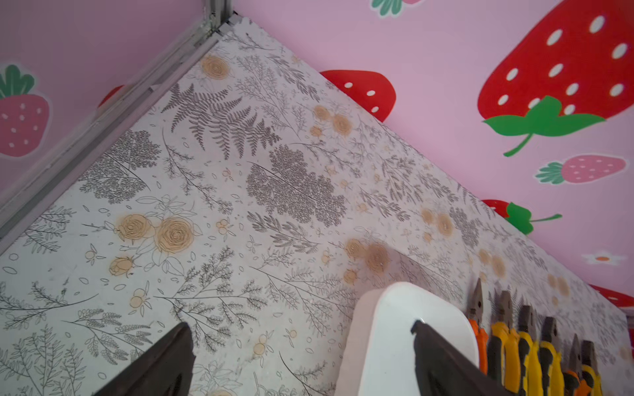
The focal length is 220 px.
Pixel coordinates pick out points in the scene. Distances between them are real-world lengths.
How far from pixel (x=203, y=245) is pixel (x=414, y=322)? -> 0.292 meters
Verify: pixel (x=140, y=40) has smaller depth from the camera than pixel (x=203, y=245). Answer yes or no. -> no
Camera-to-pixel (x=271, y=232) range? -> 0.292 meters
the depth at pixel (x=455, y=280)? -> 0.376 meters
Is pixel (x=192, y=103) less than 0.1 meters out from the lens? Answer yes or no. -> no
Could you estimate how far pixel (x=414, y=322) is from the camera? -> 0.304 meters
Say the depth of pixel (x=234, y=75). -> 0.339 meters
